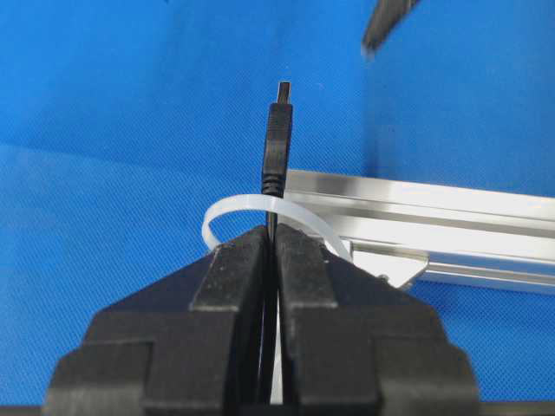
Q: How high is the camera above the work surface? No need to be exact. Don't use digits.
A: twenty-one centimetres
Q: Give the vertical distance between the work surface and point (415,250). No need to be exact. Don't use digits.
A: three centimetres
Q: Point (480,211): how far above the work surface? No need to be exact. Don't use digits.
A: three centimetres
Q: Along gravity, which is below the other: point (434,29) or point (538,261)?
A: point (434,29)
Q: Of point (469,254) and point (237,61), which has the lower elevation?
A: point (237,61)
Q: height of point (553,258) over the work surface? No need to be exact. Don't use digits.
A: three centimetres
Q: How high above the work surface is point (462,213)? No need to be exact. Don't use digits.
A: three centimetres
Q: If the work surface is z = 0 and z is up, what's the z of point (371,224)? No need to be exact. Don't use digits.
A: three centimetres
